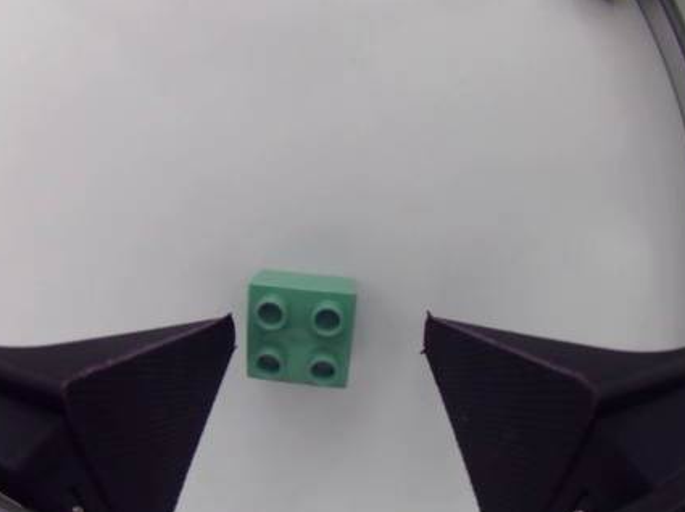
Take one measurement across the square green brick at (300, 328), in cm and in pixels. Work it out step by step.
True span ≈ 3.0 cm
Endpoints: (248, 323), (351, 333)
Span in the image = √((351 - 248)² + (333 - 323)²) = 103 px
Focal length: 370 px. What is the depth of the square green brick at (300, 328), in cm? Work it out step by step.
Distance from the camera = focal length × true span / span in the image = 370 × 3.0 / 103 = 10.8 cm
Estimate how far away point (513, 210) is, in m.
0.116
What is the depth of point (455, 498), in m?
0.129
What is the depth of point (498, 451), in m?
0.062
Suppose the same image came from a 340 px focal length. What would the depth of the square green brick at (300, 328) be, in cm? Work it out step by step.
Distance from the camera = focal length × true span / span in the image = 340 × 3.0 / 103 = 9.9 cm
